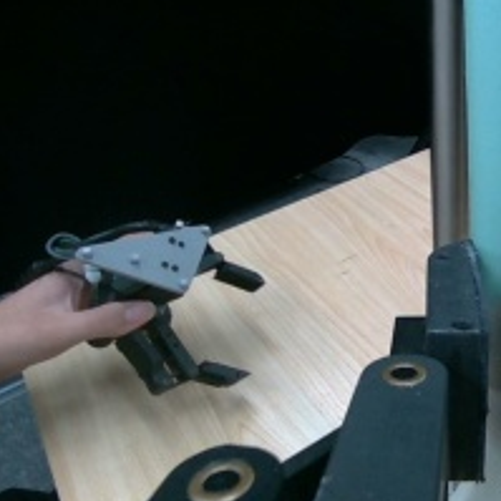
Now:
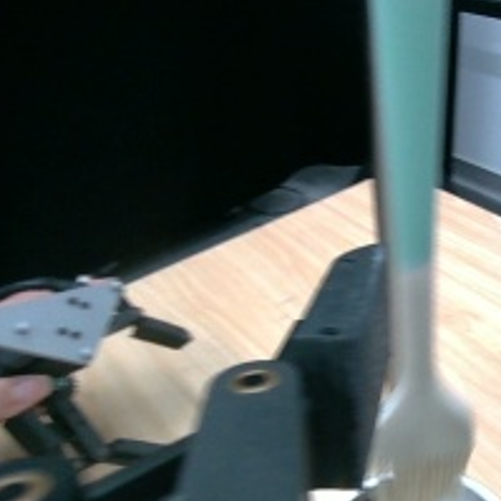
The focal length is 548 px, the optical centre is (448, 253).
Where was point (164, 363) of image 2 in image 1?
[238, 305]
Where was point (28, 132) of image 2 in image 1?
[119, 97]
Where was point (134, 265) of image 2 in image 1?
[209, 220]
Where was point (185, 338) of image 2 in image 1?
[258, 282]
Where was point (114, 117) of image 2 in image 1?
[192, 84]
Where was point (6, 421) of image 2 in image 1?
[117, 340]
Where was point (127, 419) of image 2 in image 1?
[208, 352]
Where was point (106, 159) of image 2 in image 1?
[185, 124]
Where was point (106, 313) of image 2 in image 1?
[199, 252]
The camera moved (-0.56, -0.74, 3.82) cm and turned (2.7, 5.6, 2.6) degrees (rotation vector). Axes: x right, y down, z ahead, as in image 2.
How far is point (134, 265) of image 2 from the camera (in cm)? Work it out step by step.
Same point in image 1: (209, 220)
Lens distortion: small
Without the rotation = (209, 220) rotated by (-2.7, -5.6, -2.6) degrees = (142, 258)
Disparity in x = 142 − 134 = 8 px, too small to triangulate
Depth ≈ 132.4 cm
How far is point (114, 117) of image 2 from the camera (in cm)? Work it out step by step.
Same point in image 1: (192, 84)
Lens distortion: small
Without the rotation = (192, 84) rotated by (-2.7, -5.6, -2.6) degrees = (120, 117)
Disparity in x = 120 − 114 = 6 px, too small to triangulate
Depth ≈ 116.9 cm
